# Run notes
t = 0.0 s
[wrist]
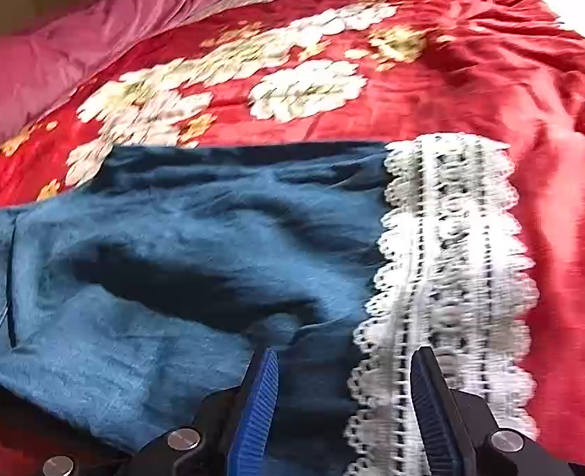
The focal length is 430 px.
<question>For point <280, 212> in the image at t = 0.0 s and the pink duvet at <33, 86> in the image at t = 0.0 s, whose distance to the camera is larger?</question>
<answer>The pink duvet at <33, 86> in the image at t = 0.0 s</answer>
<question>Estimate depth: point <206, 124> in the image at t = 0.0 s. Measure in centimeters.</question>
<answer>38.3 centimeters</answer>
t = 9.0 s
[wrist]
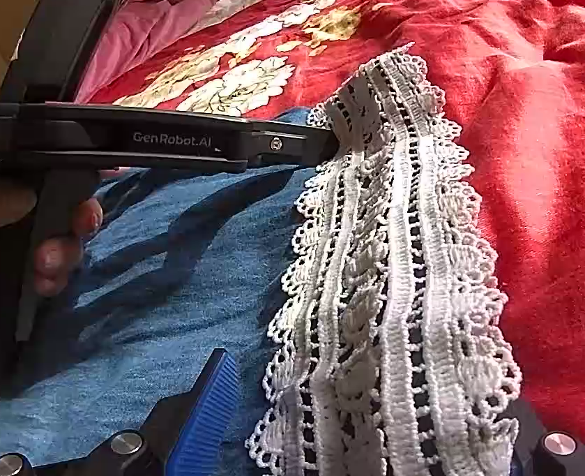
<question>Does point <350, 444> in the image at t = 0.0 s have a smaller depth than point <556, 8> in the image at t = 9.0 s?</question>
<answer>Yes</answer>
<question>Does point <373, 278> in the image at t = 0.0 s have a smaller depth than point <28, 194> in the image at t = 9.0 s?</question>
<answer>No</answer>
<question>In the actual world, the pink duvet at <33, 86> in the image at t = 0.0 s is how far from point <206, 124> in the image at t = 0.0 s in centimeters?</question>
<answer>47.6 centimeters</answer>
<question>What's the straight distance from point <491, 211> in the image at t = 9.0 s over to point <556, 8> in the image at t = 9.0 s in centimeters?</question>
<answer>18.5 centimeters</answer>
